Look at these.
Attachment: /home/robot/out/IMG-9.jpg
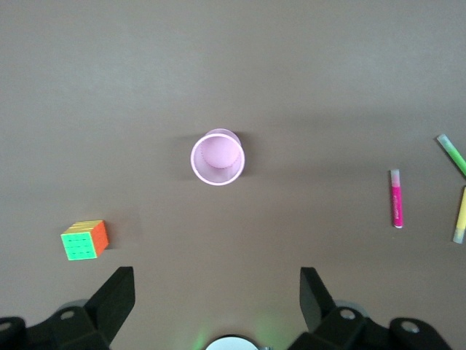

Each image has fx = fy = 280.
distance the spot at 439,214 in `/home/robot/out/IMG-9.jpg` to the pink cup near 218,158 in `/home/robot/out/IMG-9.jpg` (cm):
50
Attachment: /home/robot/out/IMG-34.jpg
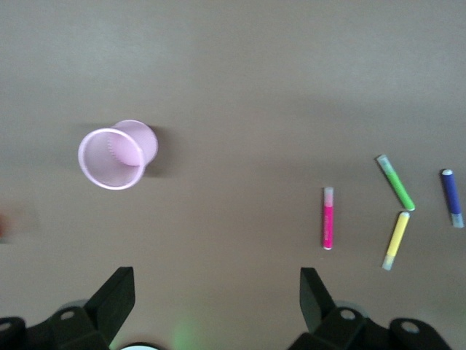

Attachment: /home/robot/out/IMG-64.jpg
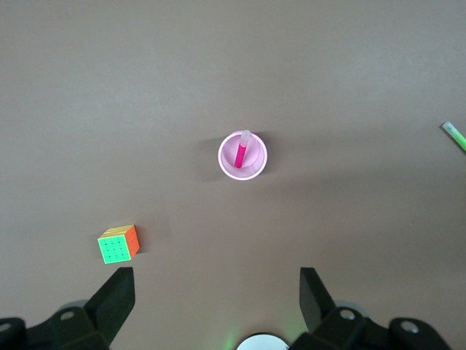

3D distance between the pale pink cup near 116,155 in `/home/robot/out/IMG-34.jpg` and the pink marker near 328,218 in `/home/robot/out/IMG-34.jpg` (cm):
40
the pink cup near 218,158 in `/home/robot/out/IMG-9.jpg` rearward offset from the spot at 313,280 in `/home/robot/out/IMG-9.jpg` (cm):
43
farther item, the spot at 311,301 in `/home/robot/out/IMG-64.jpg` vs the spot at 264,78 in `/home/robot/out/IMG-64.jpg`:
spot at 264,78 in `/home/robot/out/IMG-64.jpg`
